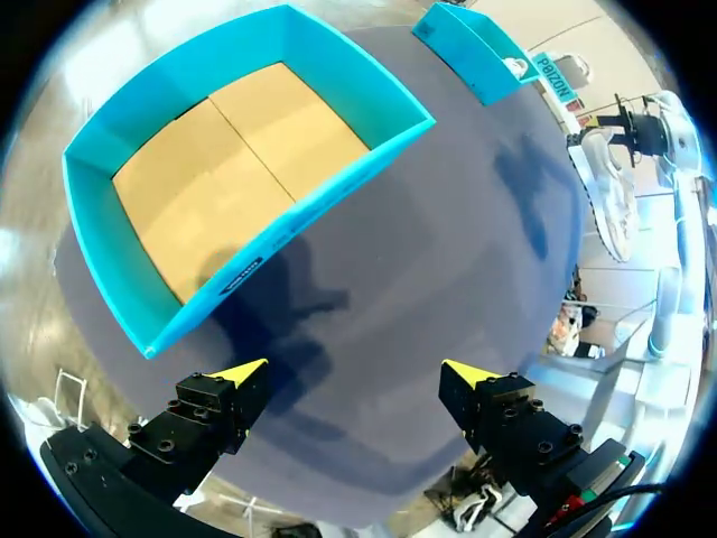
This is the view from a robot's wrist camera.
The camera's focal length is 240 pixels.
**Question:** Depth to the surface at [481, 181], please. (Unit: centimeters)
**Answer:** 41.9 cm

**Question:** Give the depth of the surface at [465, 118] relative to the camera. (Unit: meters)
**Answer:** 0.413 m

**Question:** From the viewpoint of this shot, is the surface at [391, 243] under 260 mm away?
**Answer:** nope

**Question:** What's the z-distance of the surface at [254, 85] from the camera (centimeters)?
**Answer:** 27.0 cm

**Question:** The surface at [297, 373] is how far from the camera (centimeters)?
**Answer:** 31.3 cm

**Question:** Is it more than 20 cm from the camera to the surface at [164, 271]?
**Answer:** yep

